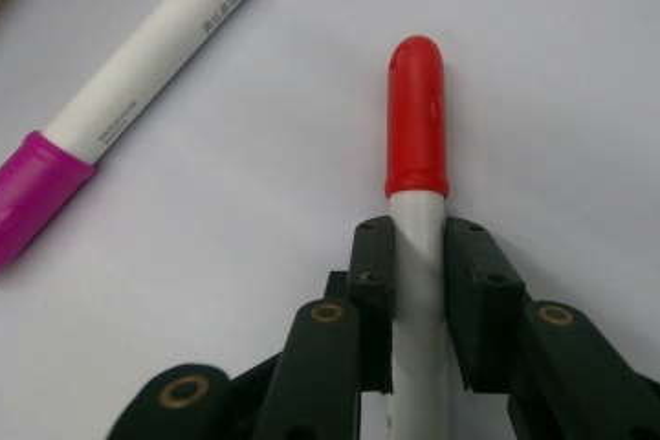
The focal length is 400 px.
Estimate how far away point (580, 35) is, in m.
0.125
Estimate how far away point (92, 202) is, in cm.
12.0
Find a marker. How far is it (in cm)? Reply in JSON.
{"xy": [46, 169], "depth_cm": 10.9}
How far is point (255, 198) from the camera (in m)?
0.119
